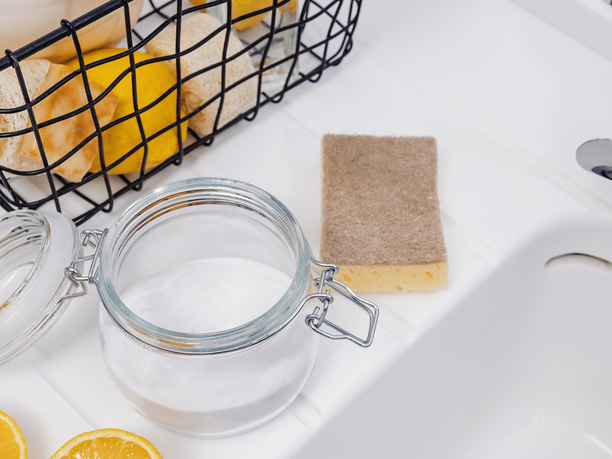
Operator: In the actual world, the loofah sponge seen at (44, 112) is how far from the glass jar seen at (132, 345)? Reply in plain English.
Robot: That's roughly 12.8 centimetres.
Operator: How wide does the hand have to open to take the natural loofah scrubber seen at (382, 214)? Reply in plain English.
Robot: 6.5 centimetres or so.
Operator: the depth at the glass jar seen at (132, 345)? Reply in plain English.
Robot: The camera is 51.1 centimetres from the glass jar seen at (132, 345).
